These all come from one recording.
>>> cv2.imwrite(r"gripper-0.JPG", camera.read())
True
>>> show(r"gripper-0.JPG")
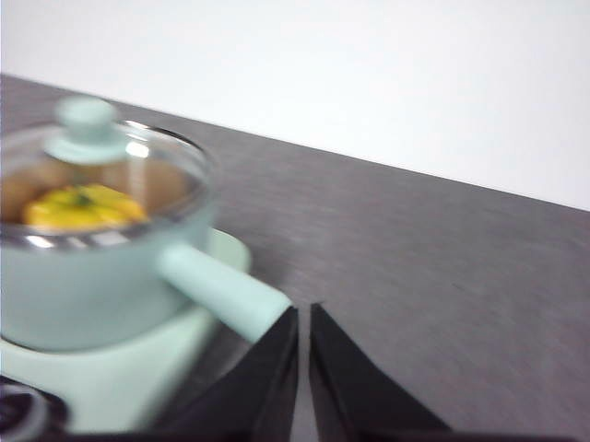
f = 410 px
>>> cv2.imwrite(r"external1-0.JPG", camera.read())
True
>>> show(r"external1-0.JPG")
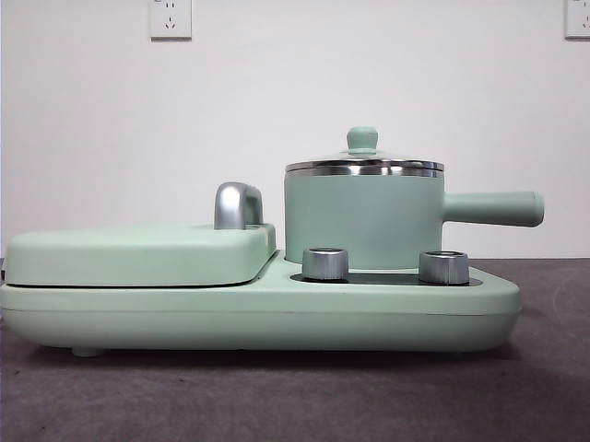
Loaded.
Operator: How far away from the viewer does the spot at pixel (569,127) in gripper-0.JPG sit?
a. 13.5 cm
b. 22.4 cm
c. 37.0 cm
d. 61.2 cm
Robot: d
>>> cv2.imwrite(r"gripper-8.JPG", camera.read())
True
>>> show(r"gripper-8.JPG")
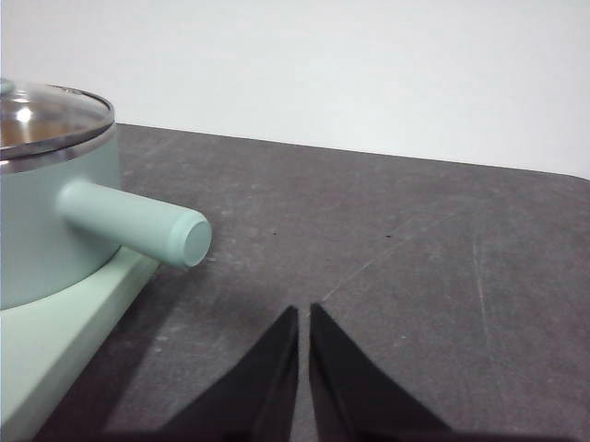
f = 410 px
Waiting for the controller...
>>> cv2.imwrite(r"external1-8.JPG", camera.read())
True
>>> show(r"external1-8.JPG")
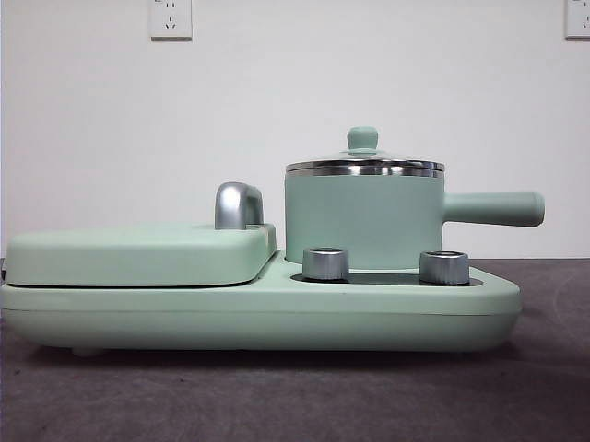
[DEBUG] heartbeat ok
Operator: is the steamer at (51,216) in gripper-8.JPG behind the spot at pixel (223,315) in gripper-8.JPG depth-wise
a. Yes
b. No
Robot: b
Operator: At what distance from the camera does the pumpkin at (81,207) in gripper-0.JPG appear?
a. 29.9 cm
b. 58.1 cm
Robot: a
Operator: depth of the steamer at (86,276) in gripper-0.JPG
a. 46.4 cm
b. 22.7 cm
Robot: b
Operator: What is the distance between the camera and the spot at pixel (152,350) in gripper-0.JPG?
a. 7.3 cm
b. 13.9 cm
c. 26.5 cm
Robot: c
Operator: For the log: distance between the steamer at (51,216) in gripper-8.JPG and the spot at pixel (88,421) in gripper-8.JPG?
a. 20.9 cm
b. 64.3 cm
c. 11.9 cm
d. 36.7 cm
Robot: c
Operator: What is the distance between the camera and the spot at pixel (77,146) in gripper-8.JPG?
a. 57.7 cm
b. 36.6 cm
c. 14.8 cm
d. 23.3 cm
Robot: d
